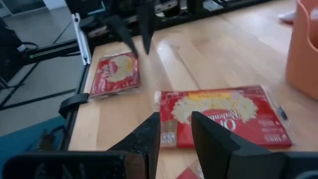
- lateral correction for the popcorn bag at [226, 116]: right
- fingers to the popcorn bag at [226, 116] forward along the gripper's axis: 9.1 cm
